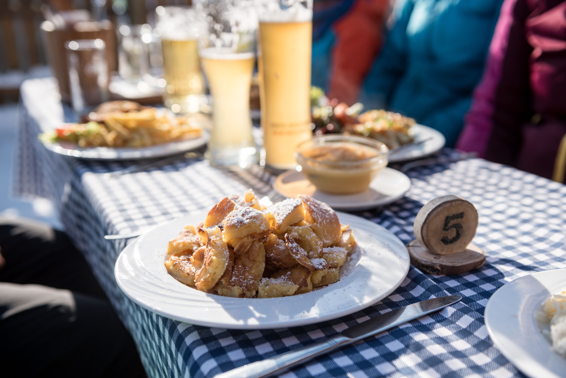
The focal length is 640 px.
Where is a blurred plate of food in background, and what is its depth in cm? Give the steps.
Location: (128, 133)
Endpoints: (39, 138), (206, 128)
Span in pixels = sqrt((206 - 39)**2 + (138 - 128)**2) = 167 px
True span ~ 26.7 cm
Distance = focal length * true span / span in pixels = 640 * 26.7 / 167 = 102.3 cm
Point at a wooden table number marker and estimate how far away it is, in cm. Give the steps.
Location: (446, 237)
Endpoints: (443, 274), (449, 194)
Span in pixels = sqrt((449 - 443)**2 + (274 - 194)**2) = 80 px
True span ~ 8.0 cm
Distance = focal length * true span / span in pixels = 640 * 8.0 / 80 = 64.0 cm
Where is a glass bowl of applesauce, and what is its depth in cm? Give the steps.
Location: (341, 162)
Endpoints: (297, 161), (386, 162)
Span in pixels = sqrt((386 - 297)**2 + (162 - 161)**2) = 89 px
True span ~ 11.1 cm
Distance = focal length * true span / span in pixels = 640 * 11.1 / 89 = 79.8 cm
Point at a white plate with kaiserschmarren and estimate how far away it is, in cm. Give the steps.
Location: (261, 264)
Endpoints: (114, 271), (408, 260)
Span in pixels = sqrt((408 - 114)**2 + (271 - 260)**2) = 294 px
True span ~ 26.7 cm
Distance = focal length * true span / span in pixels = 640 * 26.7 / 294 = 58.1 cm
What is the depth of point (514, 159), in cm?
146.6
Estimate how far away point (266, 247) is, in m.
0.596
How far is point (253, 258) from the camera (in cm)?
57.8
